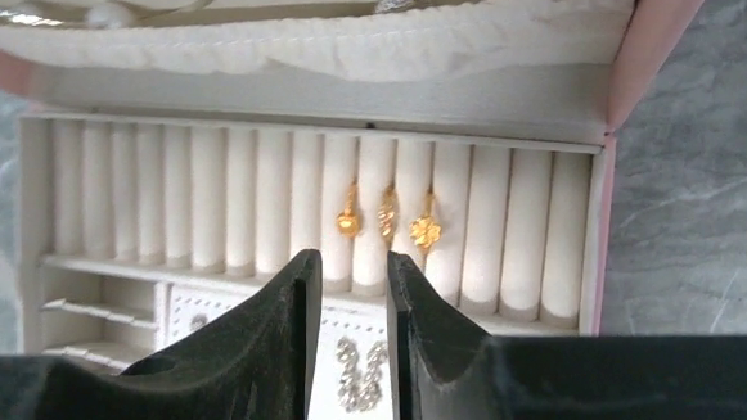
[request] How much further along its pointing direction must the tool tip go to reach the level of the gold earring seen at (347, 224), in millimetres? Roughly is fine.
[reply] 40
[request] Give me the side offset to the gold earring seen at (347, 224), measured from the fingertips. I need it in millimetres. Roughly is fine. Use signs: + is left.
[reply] 4
